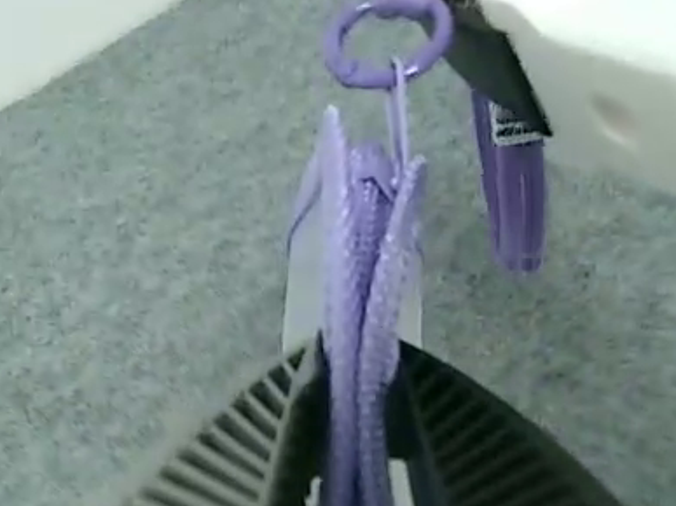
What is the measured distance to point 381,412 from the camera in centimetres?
12.3

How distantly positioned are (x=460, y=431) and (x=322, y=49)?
18.50 inches

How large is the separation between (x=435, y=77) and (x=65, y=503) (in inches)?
13.01

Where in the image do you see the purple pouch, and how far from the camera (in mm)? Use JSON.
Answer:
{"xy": [360, 250], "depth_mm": 123}

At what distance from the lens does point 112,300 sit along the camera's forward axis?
0.409m

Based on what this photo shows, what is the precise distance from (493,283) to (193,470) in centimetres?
31.4

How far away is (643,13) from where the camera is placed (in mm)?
105

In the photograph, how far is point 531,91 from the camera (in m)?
0.141

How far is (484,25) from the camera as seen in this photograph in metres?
0.144

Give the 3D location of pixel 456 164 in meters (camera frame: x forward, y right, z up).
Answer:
(0.457, 0.070, 0.052)

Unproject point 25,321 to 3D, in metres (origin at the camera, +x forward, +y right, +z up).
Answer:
(0.405, -0.153, -0.034)

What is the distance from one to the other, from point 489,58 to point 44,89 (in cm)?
45.1

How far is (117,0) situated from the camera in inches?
22.06

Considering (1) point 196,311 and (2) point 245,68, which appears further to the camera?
(2) point 245,68

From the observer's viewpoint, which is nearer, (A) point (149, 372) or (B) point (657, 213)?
(A) point (149, 372)

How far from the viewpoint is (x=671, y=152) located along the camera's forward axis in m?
0.111

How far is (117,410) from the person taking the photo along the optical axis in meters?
0.366
